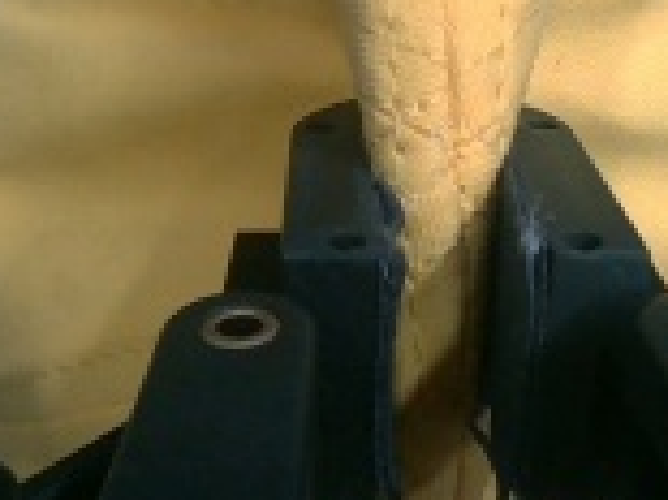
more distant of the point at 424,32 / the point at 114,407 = The point at 114,407
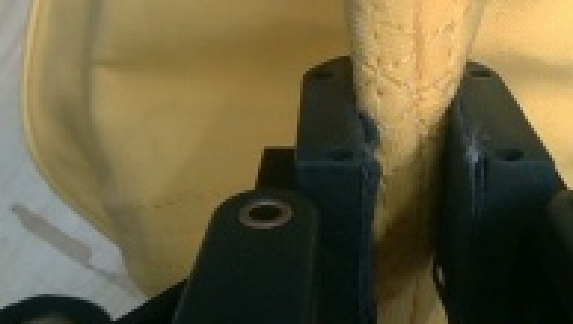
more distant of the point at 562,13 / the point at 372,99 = The point at 562,13
